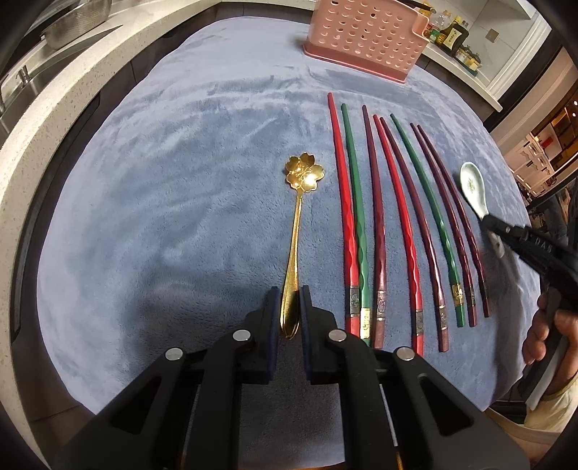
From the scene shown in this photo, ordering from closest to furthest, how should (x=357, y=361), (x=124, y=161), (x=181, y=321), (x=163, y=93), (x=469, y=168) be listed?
(x=357, y=361), (x=181, y=321), (x=124, y=161), (x=163, y=93), (x=469, y=168)

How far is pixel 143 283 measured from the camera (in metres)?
0.113

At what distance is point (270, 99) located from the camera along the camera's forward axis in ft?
0.615

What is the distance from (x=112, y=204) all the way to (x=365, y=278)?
0.603 feet

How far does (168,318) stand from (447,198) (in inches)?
10.17

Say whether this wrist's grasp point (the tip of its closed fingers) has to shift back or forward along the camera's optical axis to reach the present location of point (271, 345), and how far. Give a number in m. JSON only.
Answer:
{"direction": "back", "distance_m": 0.055}

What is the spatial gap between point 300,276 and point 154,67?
0.343 m

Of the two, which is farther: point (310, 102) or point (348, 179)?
point (310, 102)

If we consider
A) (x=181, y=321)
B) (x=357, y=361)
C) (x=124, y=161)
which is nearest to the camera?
(x=357, y=361)

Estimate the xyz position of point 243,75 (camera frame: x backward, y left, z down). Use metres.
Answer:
(-0.202, 0.052, -0.181)

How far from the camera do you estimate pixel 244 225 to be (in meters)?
0.137

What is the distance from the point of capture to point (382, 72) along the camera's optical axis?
0.891 ft

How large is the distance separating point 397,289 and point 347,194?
7.7 cm

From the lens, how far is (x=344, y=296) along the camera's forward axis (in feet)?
0.439

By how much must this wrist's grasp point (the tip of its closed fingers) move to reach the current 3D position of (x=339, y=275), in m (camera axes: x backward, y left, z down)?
(-0.008, -0.032, -0.009)

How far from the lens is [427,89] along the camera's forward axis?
30.1cm

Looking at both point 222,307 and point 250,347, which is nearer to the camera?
point 250,347

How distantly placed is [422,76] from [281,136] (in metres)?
0.442

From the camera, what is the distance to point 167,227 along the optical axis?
12.7 centimetres

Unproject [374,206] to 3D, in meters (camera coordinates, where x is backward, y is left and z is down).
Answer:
(-0.162, -0.066, -0.022)

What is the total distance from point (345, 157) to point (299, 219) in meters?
0.075

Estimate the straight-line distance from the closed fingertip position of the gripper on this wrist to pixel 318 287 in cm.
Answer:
1.8

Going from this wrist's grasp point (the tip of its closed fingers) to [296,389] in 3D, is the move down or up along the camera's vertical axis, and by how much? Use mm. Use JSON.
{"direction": "down", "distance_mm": 56}

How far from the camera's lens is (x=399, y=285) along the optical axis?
144 millimetres

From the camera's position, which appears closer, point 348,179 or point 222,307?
point 222,307

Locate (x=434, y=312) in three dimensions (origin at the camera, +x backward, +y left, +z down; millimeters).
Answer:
(-141, -116, 62)

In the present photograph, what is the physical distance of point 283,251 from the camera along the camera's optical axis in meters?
0.136
